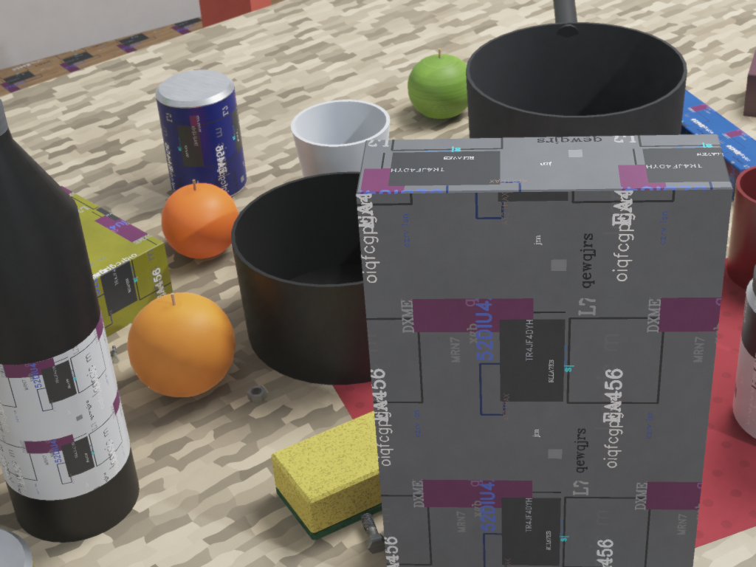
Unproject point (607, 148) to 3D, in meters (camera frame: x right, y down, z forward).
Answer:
(0.124, -0.073, 0.709)

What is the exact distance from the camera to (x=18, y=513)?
0.91 metres

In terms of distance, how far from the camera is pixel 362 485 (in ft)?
2.91

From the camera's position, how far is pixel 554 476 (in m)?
0.79

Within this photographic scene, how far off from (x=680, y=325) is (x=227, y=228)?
1.769ft

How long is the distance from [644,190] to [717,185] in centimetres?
3.6

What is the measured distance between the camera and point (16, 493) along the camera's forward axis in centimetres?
89.4

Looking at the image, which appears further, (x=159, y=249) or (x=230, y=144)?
(x=230, y=144)

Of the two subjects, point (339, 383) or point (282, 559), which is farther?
point (339, 383)

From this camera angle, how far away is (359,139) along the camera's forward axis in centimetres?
120.6

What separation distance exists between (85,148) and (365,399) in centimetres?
52.5

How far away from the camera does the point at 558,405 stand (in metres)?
0.76

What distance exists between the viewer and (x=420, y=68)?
1353 mm

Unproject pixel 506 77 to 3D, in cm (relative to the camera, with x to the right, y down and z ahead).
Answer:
(12.7, -20.3, 129.7)

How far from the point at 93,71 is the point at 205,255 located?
0.46m

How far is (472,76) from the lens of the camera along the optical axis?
1.24 meters

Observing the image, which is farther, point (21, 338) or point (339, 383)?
point (339, 383)

